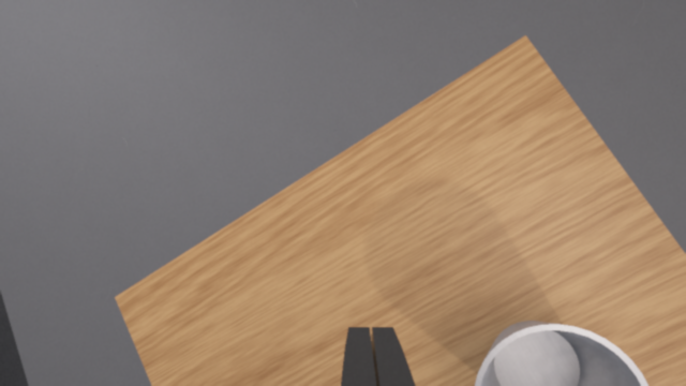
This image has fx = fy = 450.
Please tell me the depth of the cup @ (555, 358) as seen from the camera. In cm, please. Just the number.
31.2
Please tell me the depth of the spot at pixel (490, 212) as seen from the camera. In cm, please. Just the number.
33.6
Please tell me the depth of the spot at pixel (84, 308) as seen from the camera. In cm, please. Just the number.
41.9
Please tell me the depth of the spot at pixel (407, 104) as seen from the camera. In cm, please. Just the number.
36.0
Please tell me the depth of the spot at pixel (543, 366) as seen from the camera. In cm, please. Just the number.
31.4
